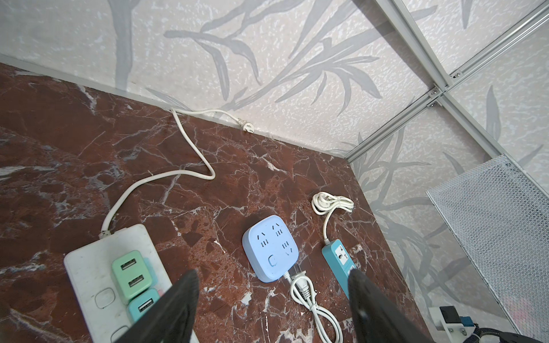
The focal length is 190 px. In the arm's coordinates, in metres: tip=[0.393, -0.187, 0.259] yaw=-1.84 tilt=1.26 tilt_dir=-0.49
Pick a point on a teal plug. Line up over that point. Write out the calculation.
Teal plug: pixel (139, 305)
Spot straight below the gripper: (163, 327)
Gap right in the picture: about -0.040 m
Gap up in the picture: about 0.010 m
Picture right, in the arm's axes = (cos(yaw), sin(yaw)) = (cos(-1.84), sin(-1.84)) = (-0.266, -0.964)
Picture up, in the arm's axes = (-sin(yaw), cos(yaw)) = (0.964, -0.266)
Move = gap right * picture right + gap up * picture up = -0.040 * (-0.266, -0.964) + 0.010 * (0.964, -0.266) = (0.020, 0.036) m
New position = tip + move = (0.393, -0.187) + (0.020, 0.036) = (0.413, -0.151) m
Distance to move = sqrt(0.020^2 + 0.036^2) = 0.041 m
Lined up before moving (within 0.02 m)? 0.041 >= 0.02, so no
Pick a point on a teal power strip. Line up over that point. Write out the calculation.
Teal power strip: pixel (336, 255)
Spot straight below the gripper: (163, 327)
Gap right in the picture: about 0.324 m
Gap up in the picture: about 0.133 m
Picture right, in the arm's axes = (cos(yaw), sin(yaw)) = (cos(-1.84), sin(-1.84)) = (-0.266, -0.964)
Picture up, in the arm's axes = (-sin(yaw), cos(yaw)) = (0.964, -0.266)
Move = gap right * picture right + gap up * picture up = 0.324 * (-0.266, -0.964) + 0.133 * (0.964, -0.266) = (0.042, -0.348) m
New position = tip + move = (0.393, -0.187) + (0.042, -0.348) = (0.435, -0.535) m
Distance to move = sqrt(0.042^2 + (-0.348)^2) = 0.351 m
Lined up before moving (within 0.02 m)? 0.351 >= 0.02, so no
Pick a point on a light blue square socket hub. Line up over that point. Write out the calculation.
Light blue square socket hub: pixel (269, 244)
Spot straight below the gripper: (163, 327)
Gap right in the picture: about 0.140 m
Gap up in the picture: about 0.118 m
Picture right, in the arm's axes = (cos(yaw), sin(yaw)) = (cos(-1.84), sin(-1.84)) = (-0.266, -0.964)
Picture up, in the arm's axes = (-sin(yaw), cos(yaw)) = (0.964, -0.266)
Move = gap right * picture right + gap up * picture up = 0.140 * (-0.266, -0.964) + 0.118 * (0.964, -0.266) = (0.077, -0.166) m
New position = tip + move = (0.393, -0.187) + (0.077, -0.166) = (0.470, -0.353) m
Distance to move = sqrt(0.077^2 + (-0.166)^2) = 0.183 m
Lined up before moving (within 0.02 m)? 0.183 >= 0.02, so no
